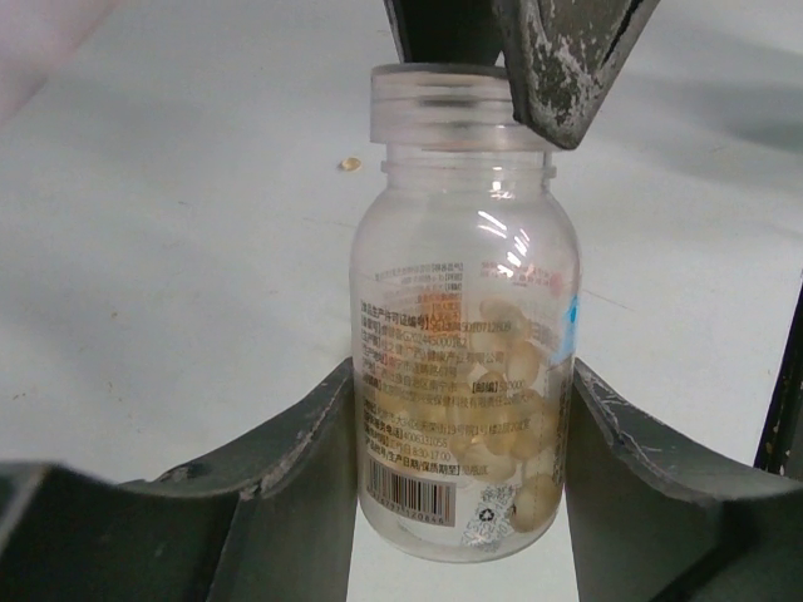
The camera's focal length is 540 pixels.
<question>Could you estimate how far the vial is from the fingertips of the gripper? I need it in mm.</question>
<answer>57 mm</answer>
